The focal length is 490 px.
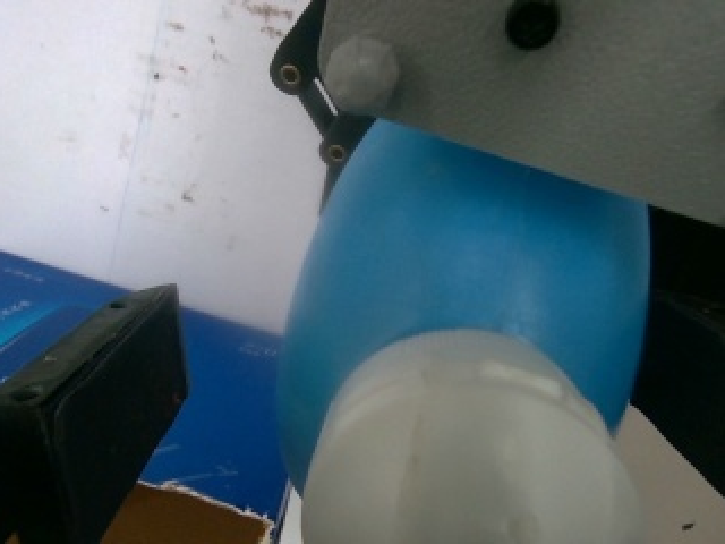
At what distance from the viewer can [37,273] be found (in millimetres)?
324

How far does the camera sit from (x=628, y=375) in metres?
0.078

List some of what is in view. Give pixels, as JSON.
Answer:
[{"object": "white cap", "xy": [467, 452]}]

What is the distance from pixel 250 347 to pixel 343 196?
0.255 m

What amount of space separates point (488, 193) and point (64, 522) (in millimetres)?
72

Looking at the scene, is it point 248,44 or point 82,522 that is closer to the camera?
point 82,522

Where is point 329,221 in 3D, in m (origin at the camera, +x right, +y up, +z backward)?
(-0.006, 0.009, -0.083)

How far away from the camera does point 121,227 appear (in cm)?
33.4

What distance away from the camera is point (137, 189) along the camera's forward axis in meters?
0.326

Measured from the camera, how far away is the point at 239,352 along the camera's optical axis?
12.18 inches

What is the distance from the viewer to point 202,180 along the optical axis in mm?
323

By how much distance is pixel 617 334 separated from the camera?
7.5cm

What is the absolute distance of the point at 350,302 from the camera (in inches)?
2.96

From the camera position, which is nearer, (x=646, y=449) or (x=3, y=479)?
(x=3, y=479)

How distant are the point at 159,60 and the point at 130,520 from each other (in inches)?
10.87

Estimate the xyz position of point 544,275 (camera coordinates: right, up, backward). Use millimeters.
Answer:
(26, 0, -70)

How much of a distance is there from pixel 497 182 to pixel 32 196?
0.357m

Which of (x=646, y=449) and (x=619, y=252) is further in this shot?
(x=646, y=449)
